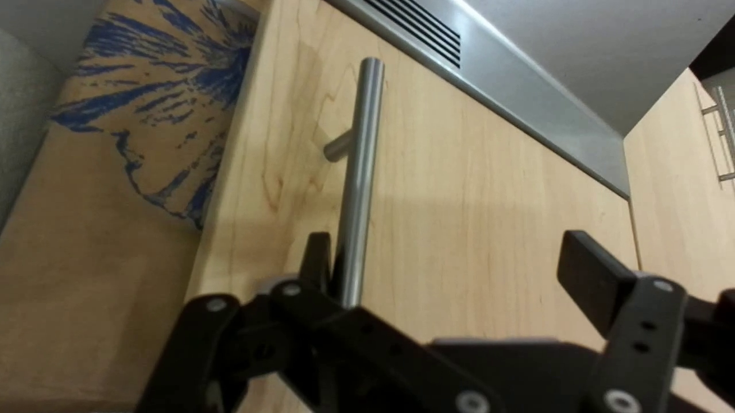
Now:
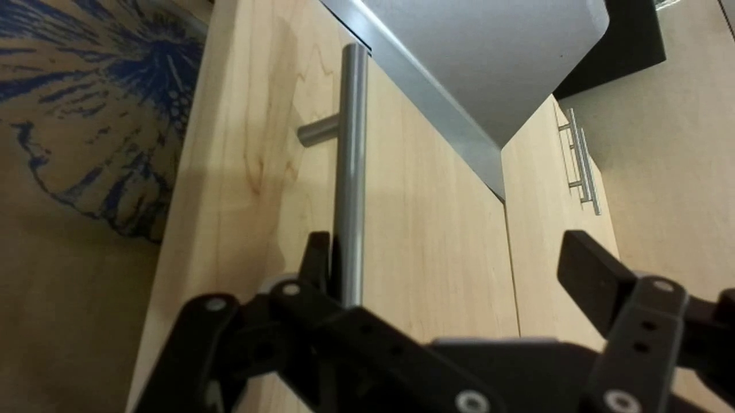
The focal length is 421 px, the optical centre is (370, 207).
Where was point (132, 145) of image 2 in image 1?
[217, 148]
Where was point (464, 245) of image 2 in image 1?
hidden
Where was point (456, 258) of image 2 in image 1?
hidden
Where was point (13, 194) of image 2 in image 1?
[111, 196]
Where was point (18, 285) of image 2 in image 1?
[113, 280]
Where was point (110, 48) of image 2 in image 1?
[198, 59]
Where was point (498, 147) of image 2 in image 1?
[620, 136]
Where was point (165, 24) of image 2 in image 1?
[248, 32]
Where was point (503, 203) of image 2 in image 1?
[627, 200]
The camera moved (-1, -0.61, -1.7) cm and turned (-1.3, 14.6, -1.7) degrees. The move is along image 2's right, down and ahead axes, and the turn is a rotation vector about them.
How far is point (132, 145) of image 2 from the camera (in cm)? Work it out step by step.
Match in image 1: (217, 148)
Lens distortion: small
With the camera's turn undone = (217, 148) rotated by (1.3, -14.6, 1.7) degrees = (81, 122)
Disparity in x = 81 - 132 = -51 px
Pixels from centre = 81 - 370 = -289 px
Depth = (focal length * move right - pixels from centre * move ahead) / disparity = (421 * (-1) - (-289) * (-1.7)) / (-51) = (-421 - 491.3) / (-51) = -912.3 / (-51) = 17.9 cm
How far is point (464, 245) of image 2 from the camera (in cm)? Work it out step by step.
Match in image 1: hidden, so can't triangulate
Estimated depth: about 36.0 cm
